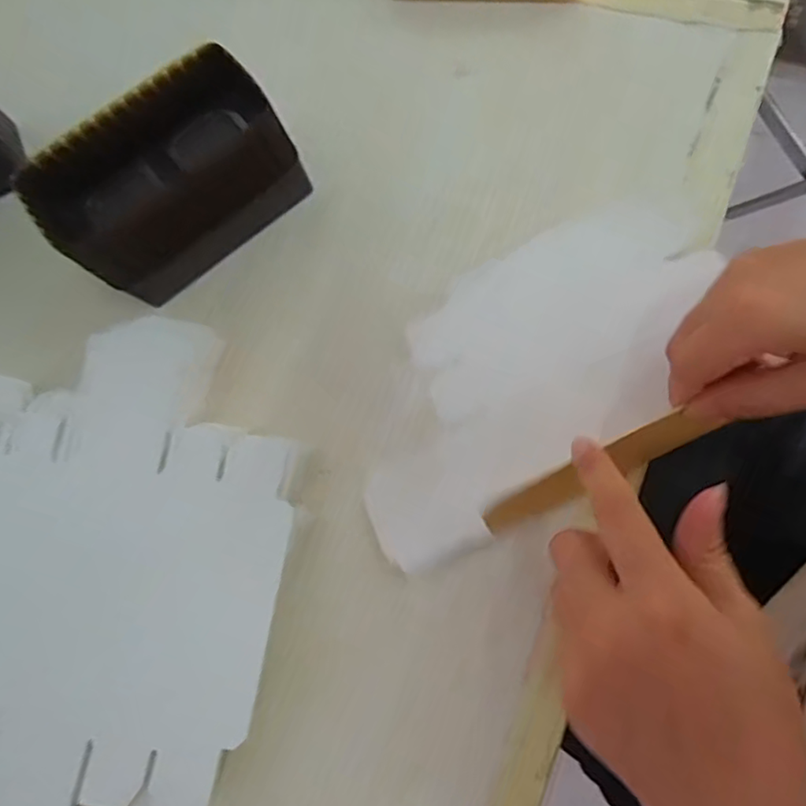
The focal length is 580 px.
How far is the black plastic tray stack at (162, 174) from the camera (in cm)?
29.3
